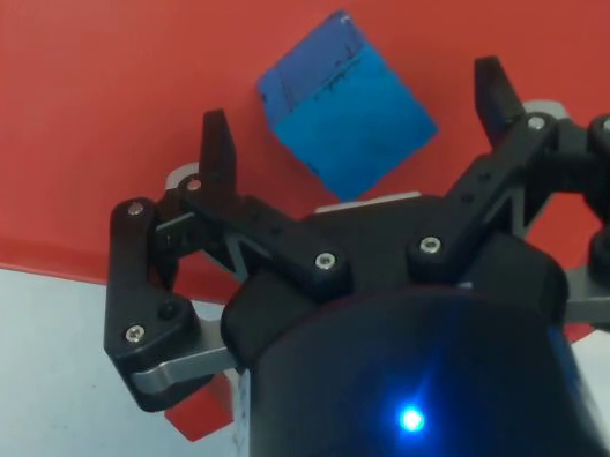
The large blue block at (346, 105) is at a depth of 0.266 metres.
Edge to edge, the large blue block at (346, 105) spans 0.049 metres.
